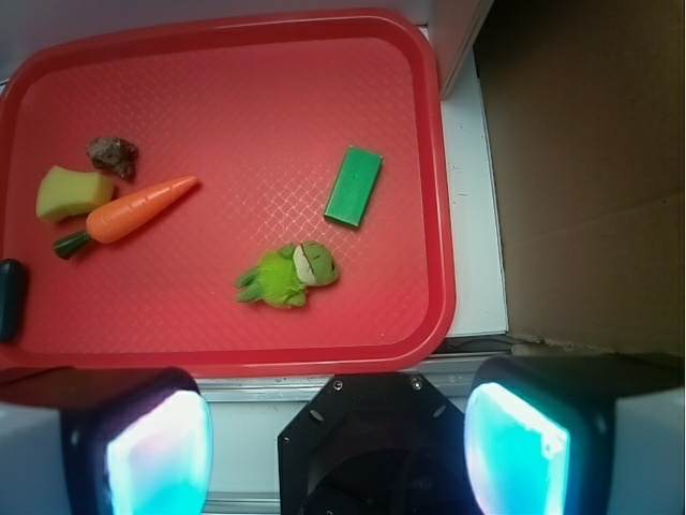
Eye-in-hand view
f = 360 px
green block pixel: (355, 187)
